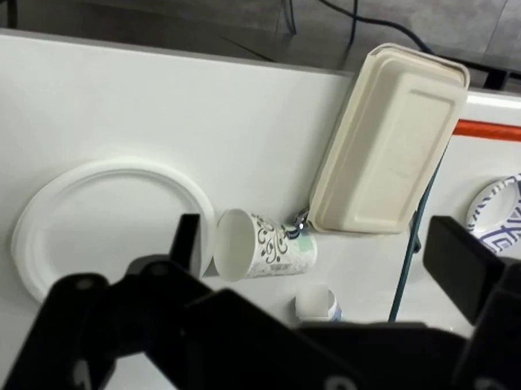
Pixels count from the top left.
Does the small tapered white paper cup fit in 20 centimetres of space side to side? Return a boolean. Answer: true
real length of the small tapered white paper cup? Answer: 13.0 centimetres
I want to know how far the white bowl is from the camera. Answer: 71.5 centimetres
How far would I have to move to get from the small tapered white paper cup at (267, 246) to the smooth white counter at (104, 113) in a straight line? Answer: 23.0 centimetres
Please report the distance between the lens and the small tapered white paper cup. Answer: 48.2 centimetres
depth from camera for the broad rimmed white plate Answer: 47.2 centimetres
